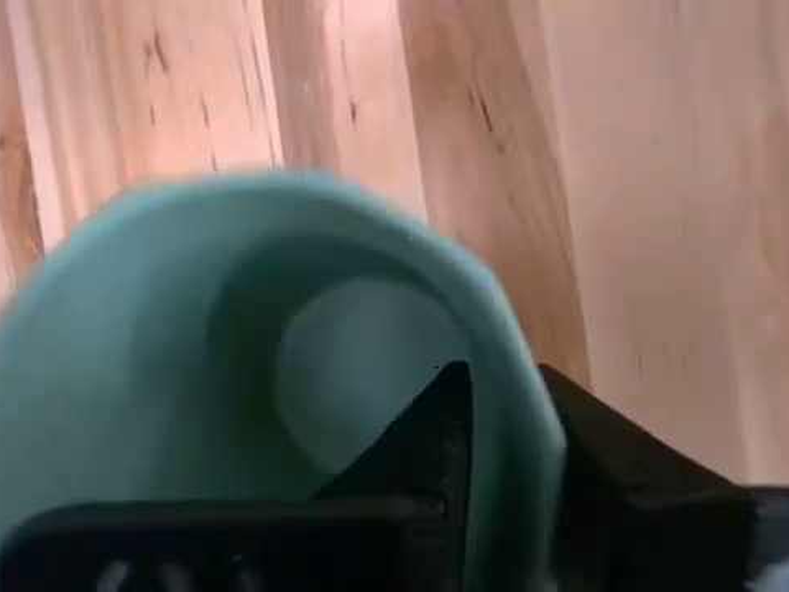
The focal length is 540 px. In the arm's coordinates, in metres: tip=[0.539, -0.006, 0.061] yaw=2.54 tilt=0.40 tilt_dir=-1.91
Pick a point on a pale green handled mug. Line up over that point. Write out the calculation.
Pale green handled mug: pixel (217, 342)
Spot straight below the gripper: (503, 361)
Gap right in the image ≈ -0.073 m
Gap up in the image ≈ 0.008 m
Image right, in the arm's axes = (cos(yaw), sin(yaw)) = (cos(2.54), sin(2.54)) = (-0.824, 0.566)
Image up, in the arm's axes = (-sin(yaw), cos(yaw)) = (-0.566, -0.824)
Move = gap right × image right + gap up × image up = -0.073 × (-0.824, 0.566) + 0.008 × (-0.566, -0.824) = (0.056, -0.048) m
New position = tip + move = (0.539, -0.006) + (0.056, -0.048) = (0.595, -0.054) m
Length of the move = √(0.056² + (-0.048)²) = 0.074 m
Lined up before the move (within 0.02 m)? 0.074 ≥ 0.02, so no
